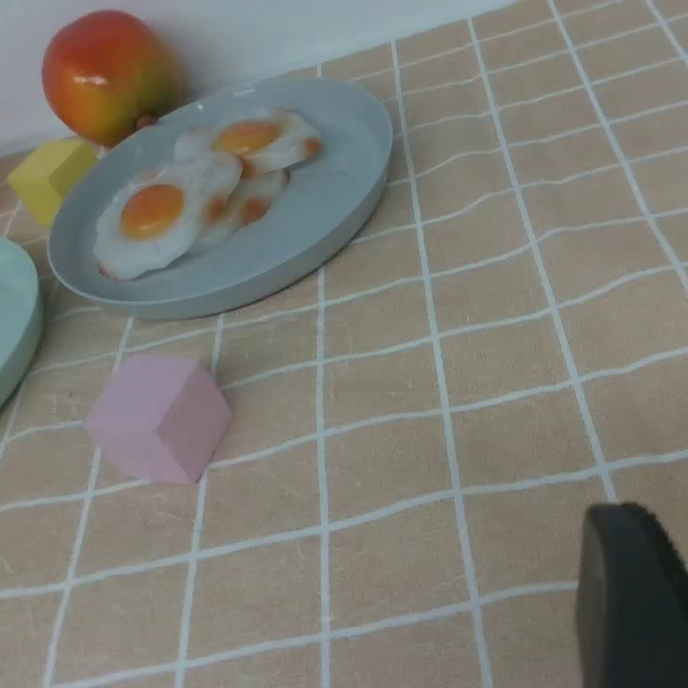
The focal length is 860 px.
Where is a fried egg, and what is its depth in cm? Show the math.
Location: (171, 204)
Edge pixels: (97, 265), (234, 156)
Size in pixels = sqrt((234 - 97)**2 + (265 - 156)**2) = 175 px
Real size ~ 8.8 cm
Depth = focal length * real size / size in pixels = 860 * 8.8 / 175 = 43.2 cm
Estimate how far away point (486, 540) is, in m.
0.276
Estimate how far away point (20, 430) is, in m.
0.378
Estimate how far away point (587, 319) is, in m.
0.327
